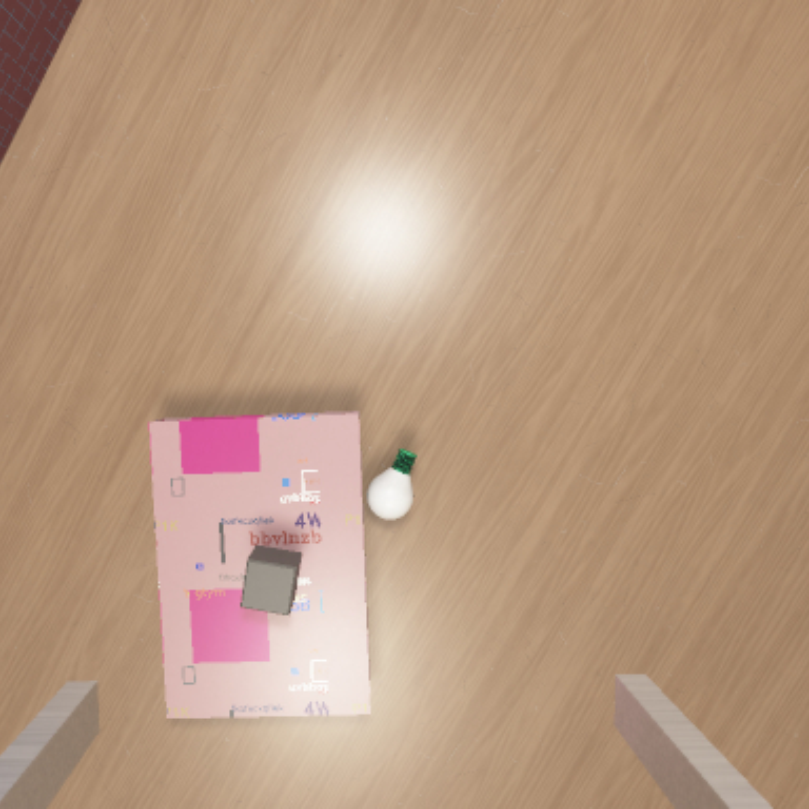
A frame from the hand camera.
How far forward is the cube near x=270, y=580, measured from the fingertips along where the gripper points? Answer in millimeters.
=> Close to 243 mm.
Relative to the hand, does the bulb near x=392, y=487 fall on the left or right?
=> Right for the bulb near x=392, y=487.
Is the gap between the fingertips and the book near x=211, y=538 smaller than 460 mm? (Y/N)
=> Y
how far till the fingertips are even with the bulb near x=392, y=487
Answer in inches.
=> 11 in from the fingertips.
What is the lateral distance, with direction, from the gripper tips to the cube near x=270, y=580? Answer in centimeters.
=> From here, 5 cm to the left.
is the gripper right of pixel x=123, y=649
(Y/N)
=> Y
